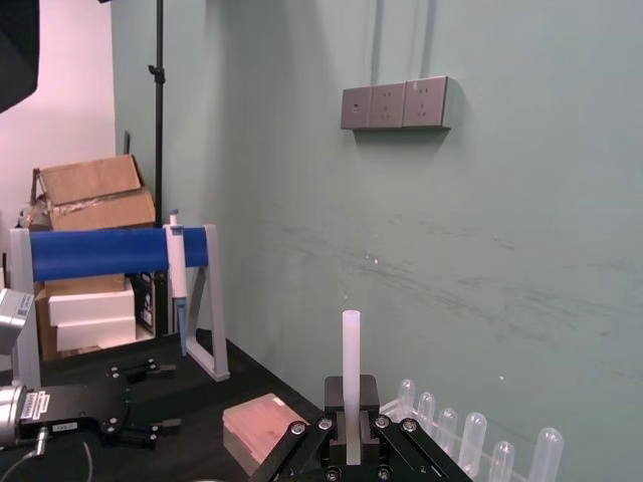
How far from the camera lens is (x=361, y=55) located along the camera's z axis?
2.895 ft

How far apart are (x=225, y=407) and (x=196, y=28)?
141.7cm

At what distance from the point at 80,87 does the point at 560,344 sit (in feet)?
8.75

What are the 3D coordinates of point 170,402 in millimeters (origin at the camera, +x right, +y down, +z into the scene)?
(-253, 253, 641)

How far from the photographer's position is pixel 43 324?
1638 mm

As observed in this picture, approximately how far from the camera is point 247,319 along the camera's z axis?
1.37 m

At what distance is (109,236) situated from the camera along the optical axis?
0.60 meters

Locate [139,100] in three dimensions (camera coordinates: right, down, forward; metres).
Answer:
(-0.986, -0.776, 2.079)

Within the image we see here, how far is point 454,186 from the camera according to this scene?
73.7 centimetres

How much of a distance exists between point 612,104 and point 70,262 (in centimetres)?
80.1

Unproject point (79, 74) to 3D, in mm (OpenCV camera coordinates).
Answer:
(-1415, -996, 2257)

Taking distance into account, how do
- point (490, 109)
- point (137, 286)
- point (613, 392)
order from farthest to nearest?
point (137, 286), point (490, 109), point (613, 392)

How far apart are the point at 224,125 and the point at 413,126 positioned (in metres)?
0.84

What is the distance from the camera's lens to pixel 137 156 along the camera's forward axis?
7.114 ft

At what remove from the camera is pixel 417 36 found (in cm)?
76.9

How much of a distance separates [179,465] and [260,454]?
121mm

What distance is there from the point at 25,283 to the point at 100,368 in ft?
0.87

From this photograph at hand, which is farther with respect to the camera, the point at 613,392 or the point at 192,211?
the point at 192,211

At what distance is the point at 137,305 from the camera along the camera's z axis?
189.7 centimetres

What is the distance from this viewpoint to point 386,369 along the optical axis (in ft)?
2.96

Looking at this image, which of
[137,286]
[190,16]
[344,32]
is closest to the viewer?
[344,32]

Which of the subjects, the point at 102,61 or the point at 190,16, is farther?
the point at 102,61

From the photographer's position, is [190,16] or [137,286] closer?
[190,16]
